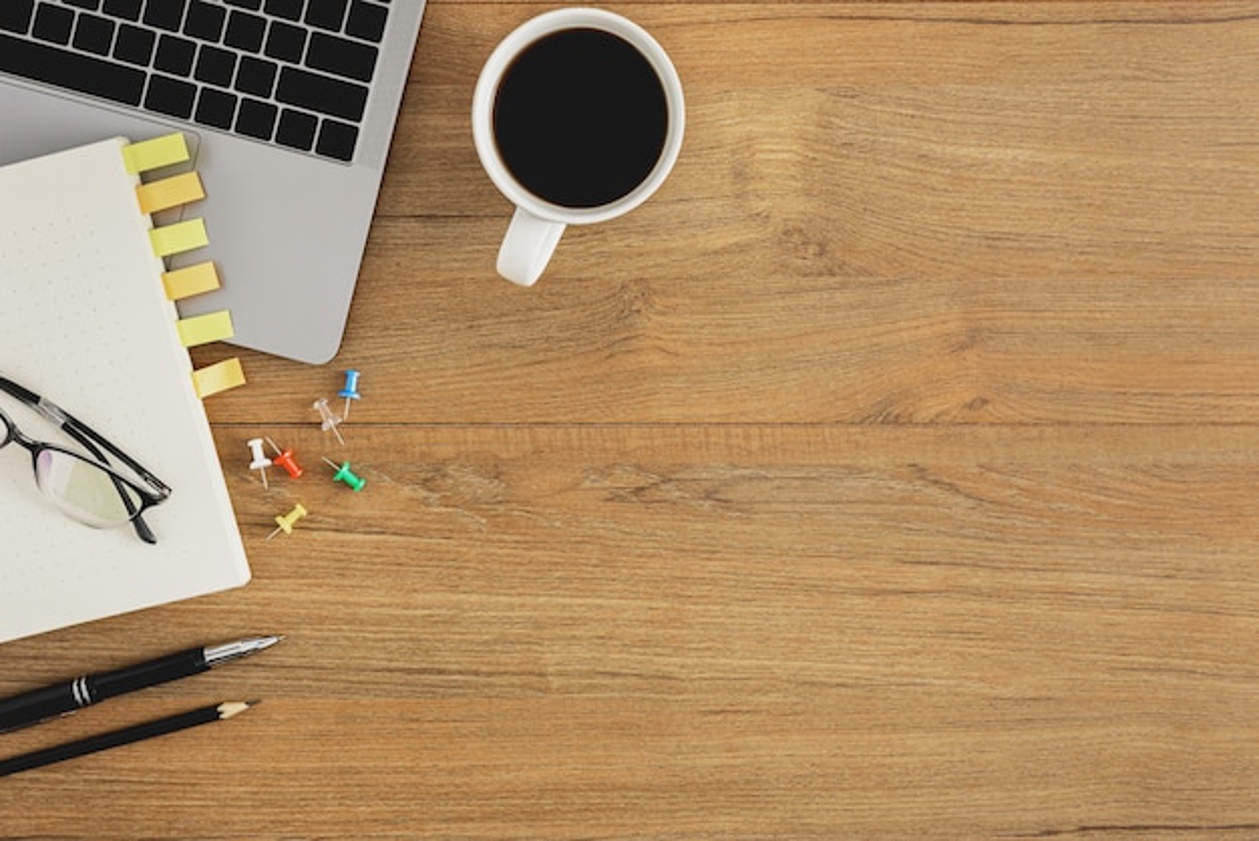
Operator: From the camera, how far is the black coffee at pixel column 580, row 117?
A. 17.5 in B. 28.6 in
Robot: B
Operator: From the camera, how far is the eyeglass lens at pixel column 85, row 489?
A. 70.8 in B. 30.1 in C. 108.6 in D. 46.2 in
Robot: B
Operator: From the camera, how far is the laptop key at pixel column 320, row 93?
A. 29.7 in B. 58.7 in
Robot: A
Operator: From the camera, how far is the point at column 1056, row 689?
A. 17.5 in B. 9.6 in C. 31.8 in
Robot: C
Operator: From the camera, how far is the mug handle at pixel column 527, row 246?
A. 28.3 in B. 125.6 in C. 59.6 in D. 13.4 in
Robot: A
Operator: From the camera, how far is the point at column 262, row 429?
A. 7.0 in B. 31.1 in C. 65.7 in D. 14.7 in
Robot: B
